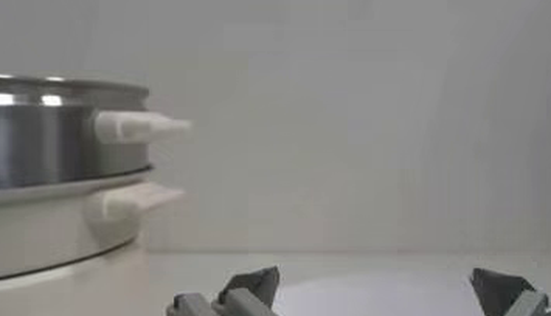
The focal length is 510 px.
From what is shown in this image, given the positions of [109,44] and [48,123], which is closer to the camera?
[48,123]

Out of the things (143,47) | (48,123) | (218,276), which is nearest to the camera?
(48,123)

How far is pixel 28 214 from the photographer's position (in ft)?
1.212

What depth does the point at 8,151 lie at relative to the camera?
1.169ft

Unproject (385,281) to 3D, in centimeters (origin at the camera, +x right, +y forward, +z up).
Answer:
(11.6, 52.3, -13.0)

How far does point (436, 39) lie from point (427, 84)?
64 millimetres

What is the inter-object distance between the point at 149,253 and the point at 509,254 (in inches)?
20.49

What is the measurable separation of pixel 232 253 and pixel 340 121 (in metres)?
0.247

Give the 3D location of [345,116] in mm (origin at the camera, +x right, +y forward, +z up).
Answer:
(101, 717, 58)

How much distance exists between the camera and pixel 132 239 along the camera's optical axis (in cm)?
46.5

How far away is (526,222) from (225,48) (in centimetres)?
50.1

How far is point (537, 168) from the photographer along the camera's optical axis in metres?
0.685

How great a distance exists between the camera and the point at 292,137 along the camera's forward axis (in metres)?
0.731

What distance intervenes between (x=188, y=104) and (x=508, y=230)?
19.53 inches

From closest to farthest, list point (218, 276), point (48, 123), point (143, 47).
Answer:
point (48, 123) → point (218, 276) → point (143, 47)

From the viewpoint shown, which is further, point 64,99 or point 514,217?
point 514,217

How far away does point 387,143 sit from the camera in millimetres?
711

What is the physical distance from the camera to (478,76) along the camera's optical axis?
26.97 inches

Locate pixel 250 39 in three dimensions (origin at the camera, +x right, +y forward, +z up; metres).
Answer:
(-0.032, 0.729, 0.167)

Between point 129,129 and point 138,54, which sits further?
point 138,54

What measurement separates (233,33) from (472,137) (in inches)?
14.55

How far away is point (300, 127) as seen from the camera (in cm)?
72.8

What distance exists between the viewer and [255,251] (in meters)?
0.751
